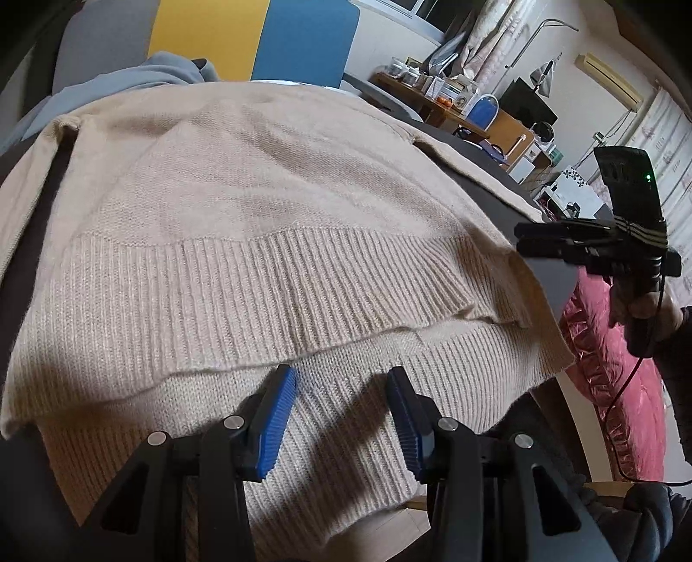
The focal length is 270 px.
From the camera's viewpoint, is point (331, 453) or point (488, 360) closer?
point (331, 453)

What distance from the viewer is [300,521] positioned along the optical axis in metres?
0.079

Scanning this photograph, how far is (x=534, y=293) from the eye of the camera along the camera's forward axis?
0.190 metres

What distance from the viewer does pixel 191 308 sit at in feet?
0.338

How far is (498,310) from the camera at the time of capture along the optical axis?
0.561 ft

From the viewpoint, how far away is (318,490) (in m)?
0.088

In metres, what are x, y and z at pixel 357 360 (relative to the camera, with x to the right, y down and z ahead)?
(0.008, 0.027, 0.120)

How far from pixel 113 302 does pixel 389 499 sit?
152mm

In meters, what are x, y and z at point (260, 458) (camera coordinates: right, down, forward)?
(-0.024, 0.046, 0.066)

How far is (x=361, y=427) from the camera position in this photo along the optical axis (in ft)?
0.346

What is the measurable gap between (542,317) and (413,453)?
0.192 metres

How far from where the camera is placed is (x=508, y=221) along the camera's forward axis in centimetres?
36.7

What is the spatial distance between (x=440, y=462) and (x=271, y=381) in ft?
0.221

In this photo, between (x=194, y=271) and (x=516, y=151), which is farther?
(x=516, y=151)

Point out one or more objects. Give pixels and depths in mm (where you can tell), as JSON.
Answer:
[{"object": "pink quilted cover", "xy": [614, 372]}, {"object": "grey-blue garment", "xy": [143, 70]}, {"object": "beige knitted sweater", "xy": [241, 208], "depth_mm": 144}]

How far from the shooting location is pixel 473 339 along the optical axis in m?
0.150

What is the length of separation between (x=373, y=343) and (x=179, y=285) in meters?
0.096

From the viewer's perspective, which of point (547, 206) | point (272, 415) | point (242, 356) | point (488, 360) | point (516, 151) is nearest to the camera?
point (272, 415)
